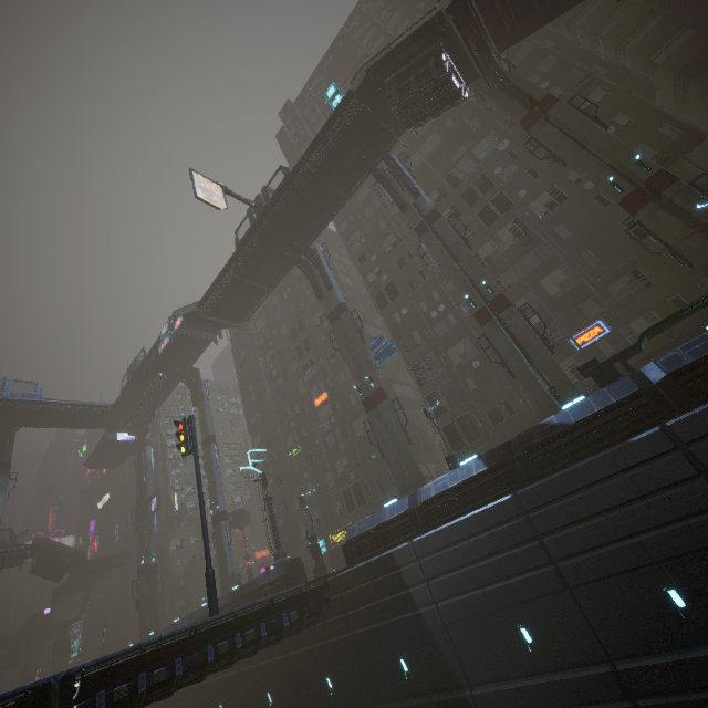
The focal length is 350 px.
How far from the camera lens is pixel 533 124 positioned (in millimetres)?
22234

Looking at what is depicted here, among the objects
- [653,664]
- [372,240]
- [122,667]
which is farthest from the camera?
[372,240]

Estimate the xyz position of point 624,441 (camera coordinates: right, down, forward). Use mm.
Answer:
(10201, 3317, 13352)

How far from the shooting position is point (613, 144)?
19078mm

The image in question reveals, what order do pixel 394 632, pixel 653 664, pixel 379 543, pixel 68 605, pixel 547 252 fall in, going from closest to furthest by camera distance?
1. pixel 653 664
2. pixel 394 632
3. pixel 379 543
4. pixel 547 252
5. pixel 68 605

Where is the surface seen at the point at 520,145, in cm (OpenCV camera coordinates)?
(1413, -1770, 3005)

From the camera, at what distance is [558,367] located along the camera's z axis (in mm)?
18891

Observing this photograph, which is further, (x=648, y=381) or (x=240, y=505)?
(x=240, y=505)

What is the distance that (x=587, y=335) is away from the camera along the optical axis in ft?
78.9

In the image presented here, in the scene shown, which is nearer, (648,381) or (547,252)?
(648,381)

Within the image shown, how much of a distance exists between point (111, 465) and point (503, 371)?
6482cm

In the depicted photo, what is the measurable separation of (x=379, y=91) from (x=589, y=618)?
32.4 meters

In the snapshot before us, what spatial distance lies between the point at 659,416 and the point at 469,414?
14517mm

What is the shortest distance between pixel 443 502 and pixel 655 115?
27.5 metres

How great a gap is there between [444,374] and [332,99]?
979 inches

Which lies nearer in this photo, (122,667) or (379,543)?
(122,667)

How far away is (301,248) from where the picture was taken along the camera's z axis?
32875 mm

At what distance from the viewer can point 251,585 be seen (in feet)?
87.8

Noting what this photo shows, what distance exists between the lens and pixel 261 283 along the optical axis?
117ft

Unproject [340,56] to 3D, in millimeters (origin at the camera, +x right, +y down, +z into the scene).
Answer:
(-2039, -43789, 52188)

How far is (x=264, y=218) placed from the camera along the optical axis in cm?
3083

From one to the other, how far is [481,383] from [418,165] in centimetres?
2431

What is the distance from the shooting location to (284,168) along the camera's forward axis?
99.1 ft
